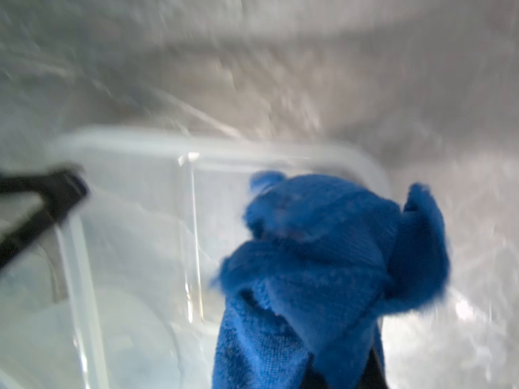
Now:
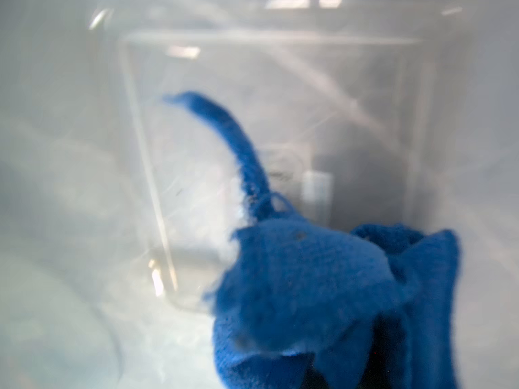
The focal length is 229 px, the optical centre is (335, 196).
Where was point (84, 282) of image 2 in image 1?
[160, 303]
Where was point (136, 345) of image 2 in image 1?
[191, 352]
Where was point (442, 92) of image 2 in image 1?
[386, 167]
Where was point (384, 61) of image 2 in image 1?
[349, 151]
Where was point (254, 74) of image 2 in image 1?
[271, 162]
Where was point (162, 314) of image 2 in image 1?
[211, 327]
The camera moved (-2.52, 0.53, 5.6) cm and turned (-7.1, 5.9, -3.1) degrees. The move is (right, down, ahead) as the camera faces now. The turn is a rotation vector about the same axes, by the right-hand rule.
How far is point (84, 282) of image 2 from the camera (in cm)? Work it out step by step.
Match in image 1: (160, 303)
Lens distortion: small, but non-square pixels can throw off triangulation
Estimated depth ≈ 15.6 cm
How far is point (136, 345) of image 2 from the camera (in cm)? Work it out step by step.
Match in image 1: (191, 352)
Lens distortion: small, but non-square pixels can throw off triangulation
Estimated depth ≈ 16.6 cm
